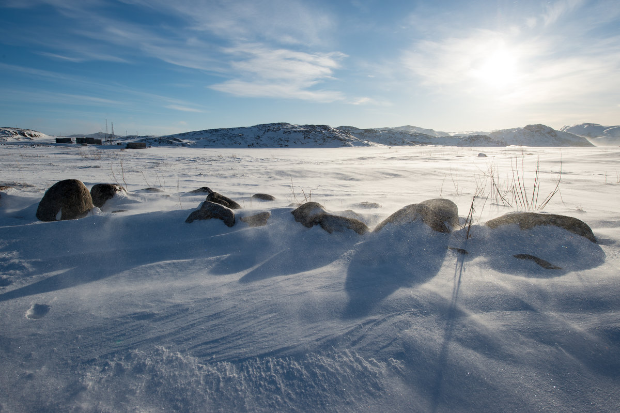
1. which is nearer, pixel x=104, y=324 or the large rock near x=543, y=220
pixel x=104, y=324
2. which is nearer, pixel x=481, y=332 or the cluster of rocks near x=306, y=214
pixel x=481, y=332
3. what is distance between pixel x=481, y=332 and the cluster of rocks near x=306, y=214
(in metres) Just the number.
2.57
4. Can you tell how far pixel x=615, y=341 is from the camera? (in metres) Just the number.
2.59
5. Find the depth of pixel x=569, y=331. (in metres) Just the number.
2.70
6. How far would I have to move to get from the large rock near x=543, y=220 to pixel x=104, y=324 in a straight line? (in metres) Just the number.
4.59
